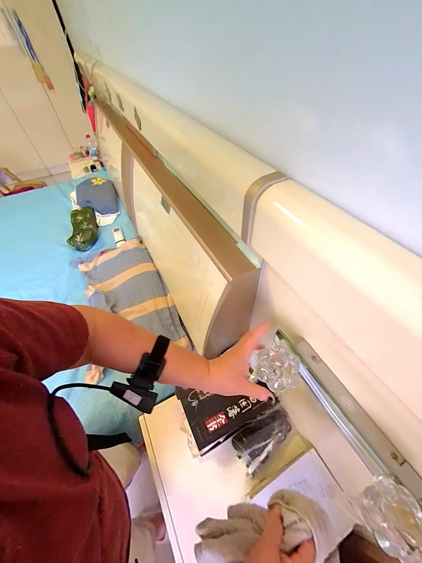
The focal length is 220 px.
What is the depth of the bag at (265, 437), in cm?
63.3
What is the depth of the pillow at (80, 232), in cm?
124.0
